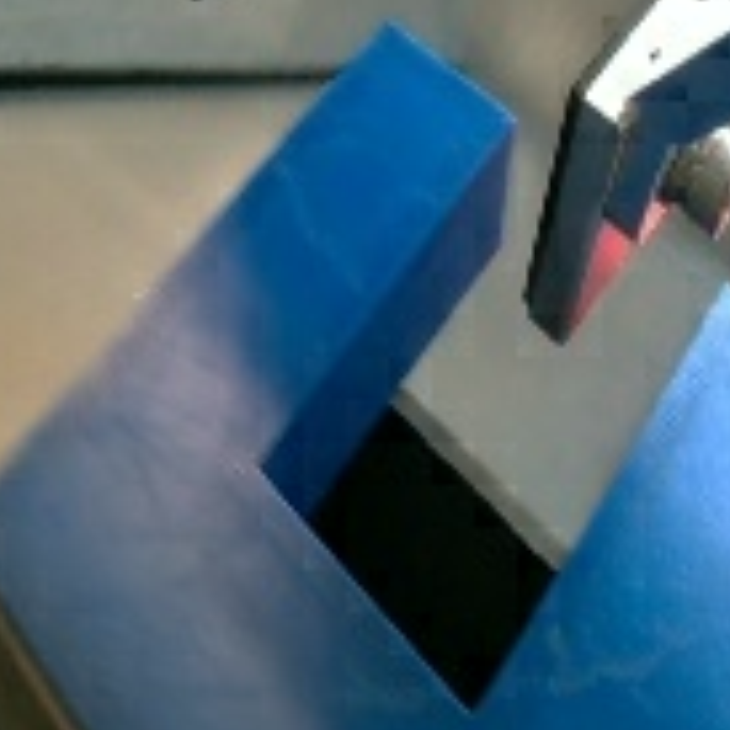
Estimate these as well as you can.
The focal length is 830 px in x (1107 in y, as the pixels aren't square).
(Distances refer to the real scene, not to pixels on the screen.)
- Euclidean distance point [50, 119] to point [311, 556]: 0.218 m
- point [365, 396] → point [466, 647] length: 0.042 m
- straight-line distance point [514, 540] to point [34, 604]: 0.080 m
